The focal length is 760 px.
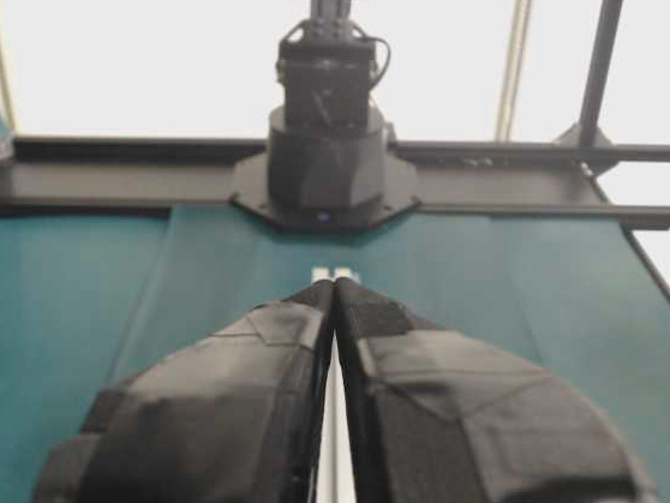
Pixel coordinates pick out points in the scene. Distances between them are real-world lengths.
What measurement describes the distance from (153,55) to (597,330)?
3.239ft

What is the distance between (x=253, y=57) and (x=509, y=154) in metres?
0.69

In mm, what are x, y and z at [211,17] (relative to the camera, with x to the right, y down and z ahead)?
(-205, -391, 1277)

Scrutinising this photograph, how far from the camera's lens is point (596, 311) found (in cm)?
59.4

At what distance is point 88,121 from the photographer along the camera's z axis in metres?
1.40

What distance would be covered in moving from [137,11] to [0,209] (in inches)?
28.76

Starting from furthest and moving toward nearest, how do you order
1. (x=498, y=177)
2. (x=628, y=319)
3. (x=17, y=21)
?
(x=17, y=21) → (x=498, y=177) → (x=628, y=319)

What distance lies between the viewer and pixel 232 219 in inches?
25.81

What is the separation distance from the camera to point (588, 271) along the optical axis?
2.083 ft

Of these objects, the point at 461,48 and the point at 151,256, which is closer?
the point at 151,256

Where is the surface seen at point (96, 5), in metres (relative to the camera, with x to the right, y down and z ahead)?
(-0.398, -0.412, 1.276)

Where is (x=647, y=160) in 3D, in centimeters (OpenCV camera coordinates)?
(31.3, -9.1, 76.4)

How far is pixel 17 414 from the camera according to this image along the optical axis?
0.48 m

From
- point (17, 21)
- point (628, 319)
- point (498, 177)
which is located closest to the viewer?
point (628, 319)

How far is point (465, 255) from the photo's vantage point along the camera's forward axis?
623 mm

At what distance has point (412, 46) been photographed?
1336 millimetres

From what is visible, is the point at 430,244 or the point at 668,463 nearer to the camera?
the point at 668,463

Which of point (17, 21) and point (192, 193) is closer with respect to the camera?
point (192, 193)

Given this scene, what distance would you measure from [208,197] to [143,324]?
16.4 cm

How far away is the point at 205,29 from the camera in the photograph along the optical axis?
1290mm

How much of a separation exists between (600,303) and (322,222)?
230mm

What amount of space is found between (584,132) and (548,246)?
0.17 m

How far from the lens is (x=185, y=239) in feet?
2.06
